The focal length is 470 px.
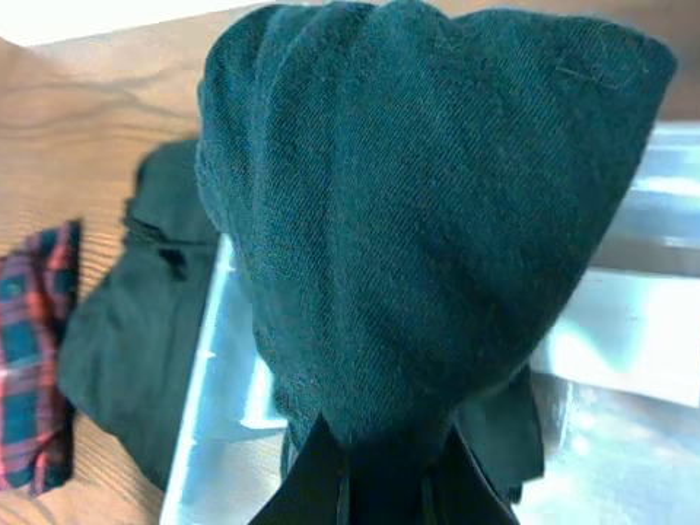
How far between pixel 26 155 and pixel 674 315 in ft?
2.60

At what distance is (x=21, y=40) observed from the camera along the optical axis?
732 millimetres

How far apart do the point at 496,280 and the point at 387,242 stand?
21mm

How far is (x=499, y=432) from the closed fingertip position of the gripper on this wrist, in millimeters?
186

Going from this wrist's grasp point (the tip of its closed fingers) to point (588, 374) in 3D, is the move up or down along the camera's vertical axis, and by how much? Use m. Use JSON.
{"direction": "down", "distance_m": 0.036}

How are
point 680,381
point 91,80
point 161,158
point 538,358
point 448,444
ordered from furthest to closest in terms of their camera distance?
point 91,80 > point 161,158 > point 538,358 > point 680,381 > point 448,444

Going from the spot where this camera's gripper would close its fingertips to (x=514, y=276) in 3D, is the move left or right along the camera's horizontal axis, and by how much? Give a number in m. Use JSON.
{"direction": "right", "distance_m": 0.023}

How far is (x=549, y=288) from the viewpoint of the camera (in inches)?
3.37

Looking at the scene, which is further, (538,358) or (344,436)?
(538,358)

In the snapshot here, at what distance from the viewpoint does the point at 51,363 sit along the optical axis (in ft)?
1.72

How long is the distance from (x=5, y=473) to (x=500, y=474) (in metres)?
0.52

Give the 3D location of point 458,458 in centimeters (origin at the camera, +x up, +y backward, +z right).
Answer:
(-2.8, -6.7, 1.6)

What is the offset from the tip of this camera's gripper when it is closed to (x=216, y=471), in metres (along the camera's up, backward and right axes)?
(-0.086, -0.185, -0.084)

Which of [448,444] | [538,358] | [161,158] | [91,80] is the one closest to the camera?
[448,444]

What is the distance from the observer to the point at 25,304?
54.0 centimetres

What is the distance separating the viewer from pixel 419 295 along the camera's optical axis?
8.3 cm

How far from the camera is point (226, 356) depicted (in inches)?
10.89

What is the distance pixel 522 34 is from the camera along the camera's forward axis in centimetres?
8.8

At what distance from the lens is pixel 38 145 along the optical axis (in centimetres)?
67.9

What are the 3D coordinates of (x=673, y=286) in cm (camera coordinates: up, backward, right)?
(-1.5, -26.7, 19.4)

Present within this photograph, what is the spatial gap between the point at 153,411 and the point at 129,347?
0.06 meters

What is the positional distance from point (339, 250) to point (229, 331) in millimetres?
206

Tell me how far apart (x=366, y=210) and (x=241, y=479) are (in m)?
0.25

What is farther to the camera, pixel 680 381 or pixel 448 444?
pixel 680 381

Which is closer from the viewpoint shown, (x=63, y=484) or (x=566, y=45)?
(x=566, y=45)

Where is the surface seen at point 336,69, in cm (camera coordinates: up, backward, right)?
(3.8, -9.3, -0.3)

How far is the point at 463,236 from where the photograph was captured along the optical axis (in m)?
0.08
